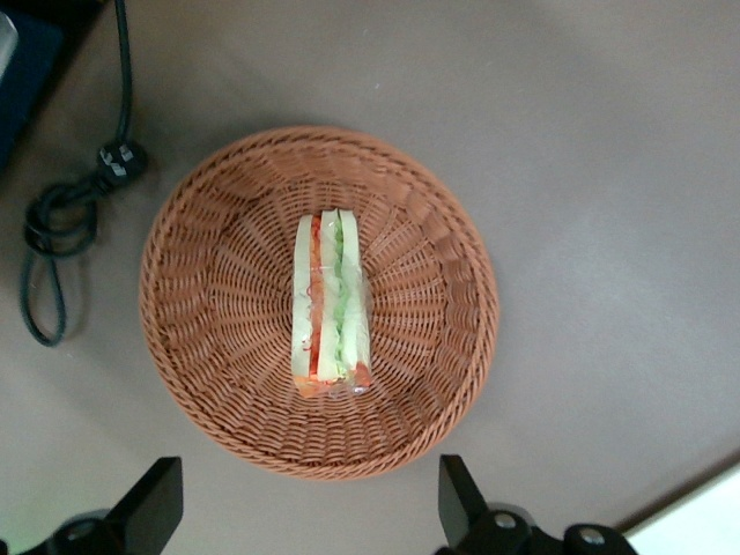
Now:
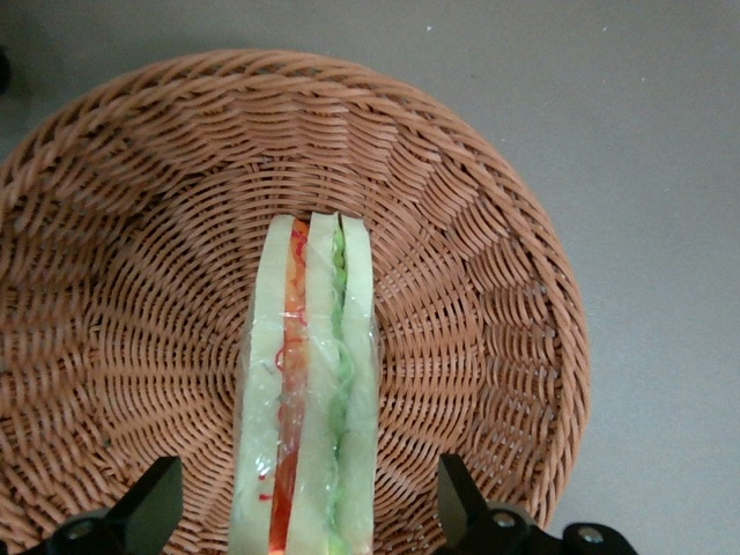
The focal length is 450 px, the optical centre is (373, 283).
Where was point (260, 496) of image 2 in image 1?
[303, 349]
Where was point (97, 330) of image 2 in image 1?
[213, 297]
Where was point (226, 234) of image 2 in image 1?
[276, 231]
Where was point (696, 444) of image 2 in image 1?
[605, 328]
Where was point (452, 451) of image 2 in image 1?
[433, 348]
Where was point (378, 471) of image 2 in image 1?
[387, 362]
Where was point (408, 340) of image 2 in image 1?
[392, 279]
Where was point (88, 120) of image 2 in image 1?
[197, 183]
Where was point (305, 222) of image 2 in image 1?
[318, 217]
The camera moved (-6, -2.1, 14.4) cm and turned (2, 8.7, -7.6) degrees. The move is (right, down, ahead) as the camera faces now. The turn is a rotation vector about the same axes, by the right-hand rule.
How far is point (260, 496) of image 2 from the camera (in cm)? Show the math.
Same point in image 1: (303, 349)
Lens distortion: small
With the camera's turn undone = (303, 349) rotated by (-2, -8.7, 7.6) degrees = (221, 353)
Disparity in y = 353 − 496 = -143 px
Pixels from centre = 353 − 283 = 70 px
Depth = (focal length × move down − pixels from centre × move ahead) / disparity = (450 × (-2.1) − 70 × 14.4) / (-143) = (-945 − 1008) / (-143) = -1953 / (-143) = 13.7 cm
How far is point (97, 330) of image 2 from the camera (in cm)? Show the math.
Same point in image 1: (213, 297)
Lens distortion: small
With the camera's turn undone = (213, 297) rotated by (-2, -8.7, 7.6) degrees = (129, 287)
Disparity in y = 287 − 330 = -43 px
Pixels from centre = 287 − 283 = 4 px
Depth = (focal length × move down − pixels from centre × move ahead) / disparity = (450 × (-2.1) − 4 × 14.4) / (-43) = (-945 − 57.6) / (-43) = -1002.6 / (-43) = 23.3 cm
